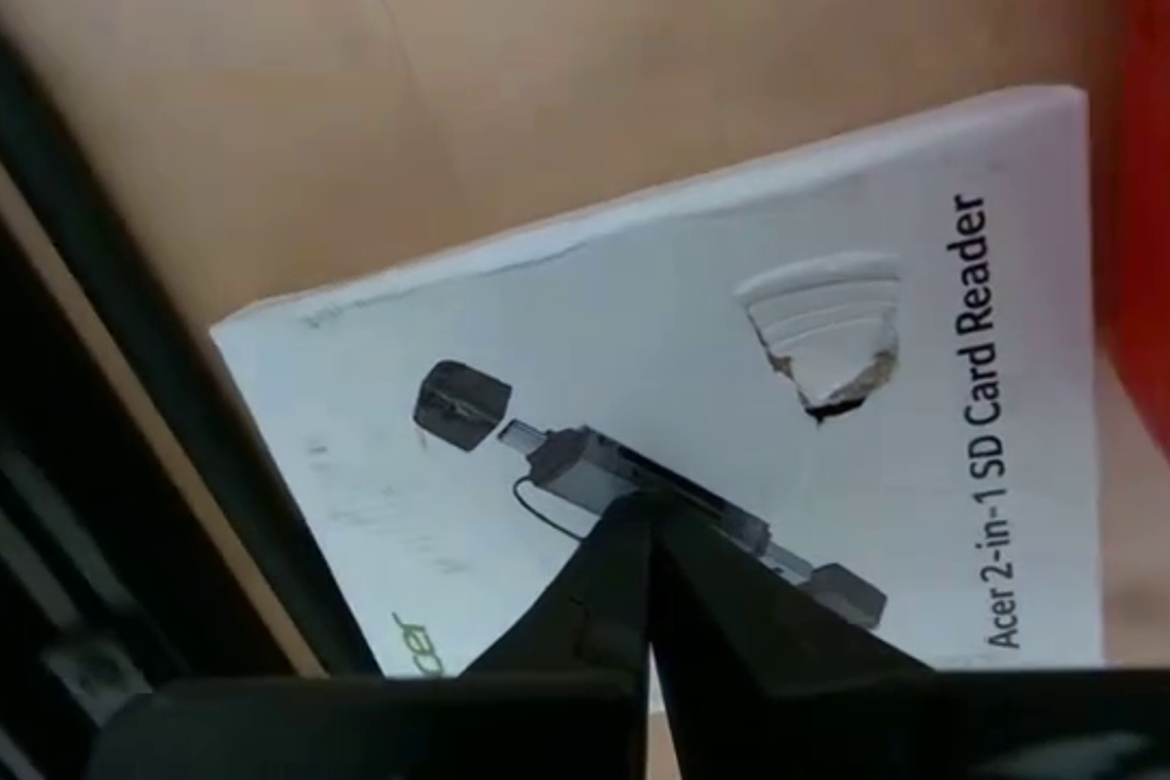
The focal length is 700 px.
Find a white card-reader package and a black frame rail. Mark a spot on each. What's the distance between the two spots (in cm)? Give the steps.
White card-reader package: at (744, 391), depth ~ 10.1 cm
Black frame rail: at (72, 371), depth ~ 11.7 cm
Difference across the image ~ 10.9 cm
Depth difference = 11.7 - 10.1 = 1.6 cm
Total distance = sqrt(difference across the image**2 + depth difference**2) = sqrt(10.9**2 + 1.6**2) = 11.0 cm
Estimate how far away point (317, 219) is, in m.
0.102
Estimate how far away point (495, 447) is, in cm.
11.1
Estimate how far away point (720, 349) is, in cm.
9.9
